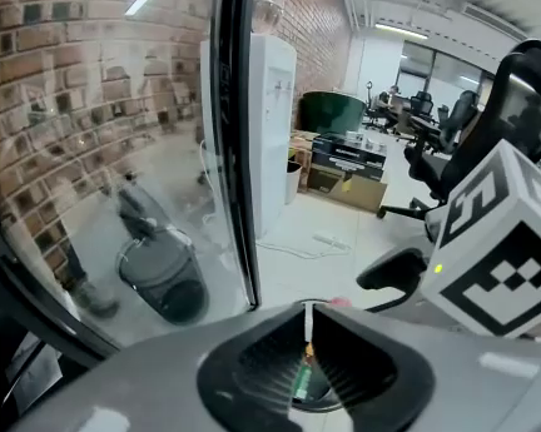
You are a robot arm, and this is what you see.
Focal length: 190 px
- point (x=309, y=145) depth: 118 cm
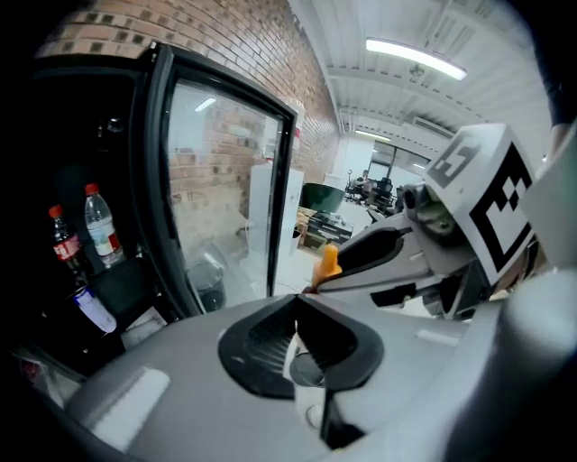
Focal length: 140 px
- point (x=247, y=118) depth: 25 cm
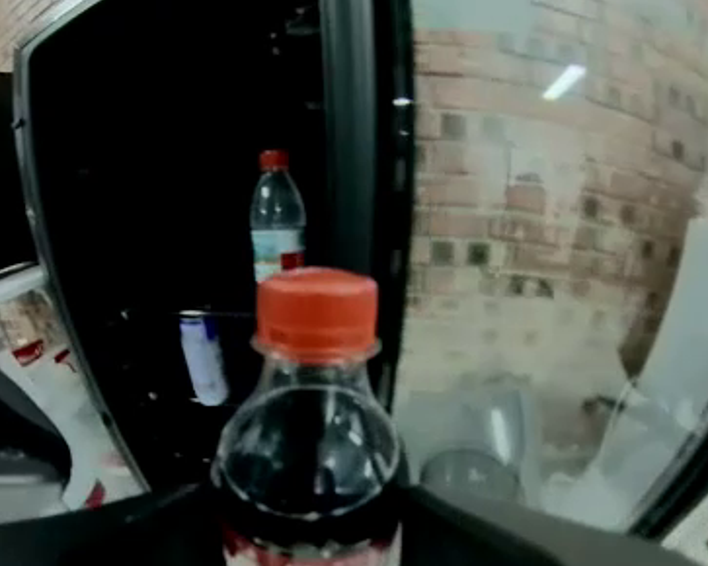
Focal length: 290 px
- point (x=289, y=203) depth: 32 cm
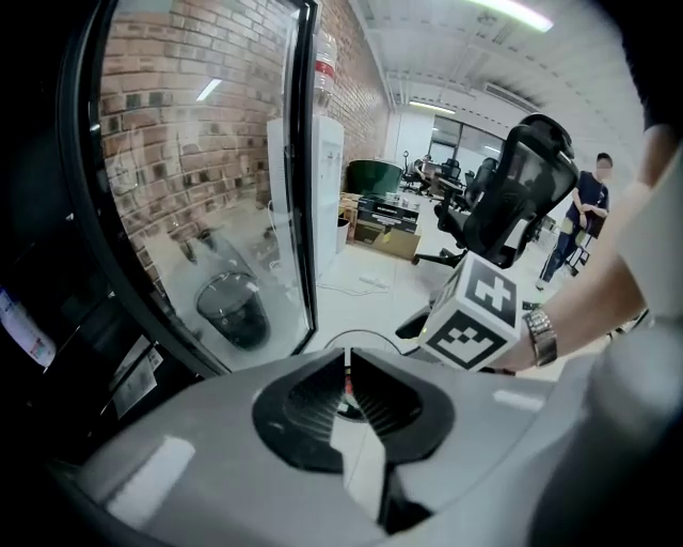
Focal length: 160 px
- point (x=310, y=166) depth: 31 cm
